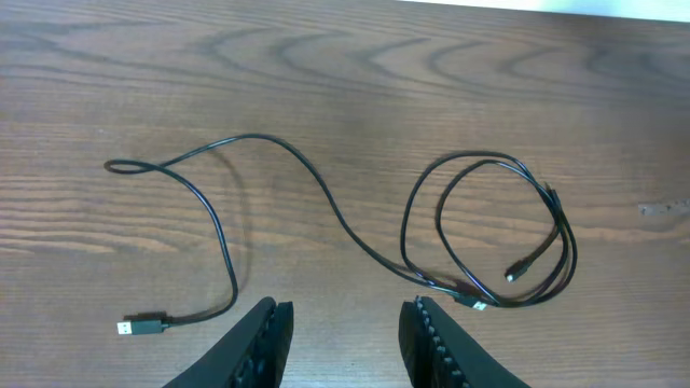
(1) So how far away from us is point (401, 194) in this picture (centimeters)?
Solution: 40.5 cm.
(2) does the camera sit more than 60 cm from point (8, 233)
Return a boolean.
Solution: False
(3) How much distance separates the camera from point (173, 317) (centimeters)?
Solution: 33.9 cm.
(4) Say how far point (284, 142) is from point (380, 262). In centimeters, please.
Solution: 17.3 cm.
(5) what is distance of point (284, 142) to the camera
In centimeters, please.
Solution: 40.4 cm.
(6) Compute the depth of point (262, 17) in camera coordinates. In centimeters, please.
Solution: 45.4 cm.
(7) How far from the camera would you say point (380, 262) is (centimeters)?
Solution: 37.8 cm.
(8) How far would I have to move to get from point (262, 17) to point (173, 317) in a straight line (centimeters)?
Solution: 37.4 cm.
